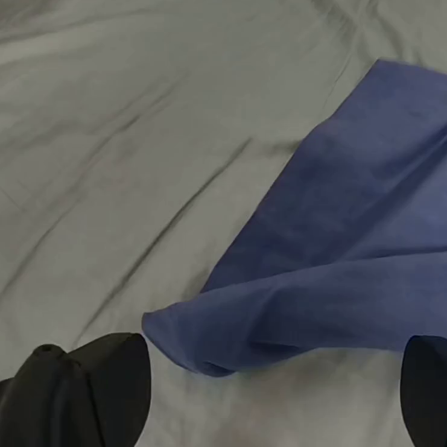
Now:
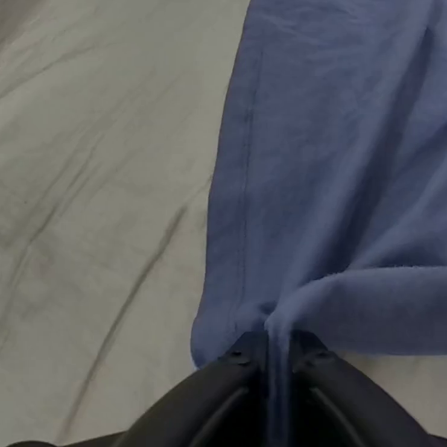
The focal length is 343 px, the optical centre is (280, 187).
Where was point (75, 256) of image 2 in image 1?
[157, 152]
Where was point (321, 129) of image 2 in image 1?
[347, 116]
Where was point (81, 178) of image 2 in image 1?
[165, 101]
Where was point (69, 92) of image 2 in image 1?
[152, 37]
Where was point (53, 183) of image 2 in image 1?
[139, 98]
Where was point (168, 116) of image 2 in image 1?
[238, 78]
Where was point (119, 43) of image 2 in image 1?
[196, 14]
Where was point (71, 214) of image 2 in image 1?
[154, 123]
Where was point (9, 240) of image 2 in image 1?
[90, 130]
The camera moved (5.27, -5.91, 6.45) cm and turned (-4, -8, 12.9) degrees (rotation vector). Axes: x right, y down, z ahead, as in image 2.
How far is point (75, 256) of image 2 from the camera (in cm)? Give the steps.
Match in image 1: (157, 152)
Lens distortion: too large to triangulate
Estimated depth: about 15.9 cm
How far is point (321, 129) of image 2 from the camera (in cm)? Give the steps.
Match in image 1: (347, 116)
Lens distortion: small
Corrected for the turn = (347, 116) rotated by (4, 8, -12.9) degrees = (378, 68)
Shift in y = 68 - 129 = -61 px
Pixels from centre = 68 - 187 = -119 px
Depth = (focal length * move down - pixels from centre * move ahead) / shift = (343 * (-5.91) - (-119) * 6.45) / (-61) = (-2027.13 - (-767.55)) / (-61) = -1259.58 / (-61) = 20.6 cm
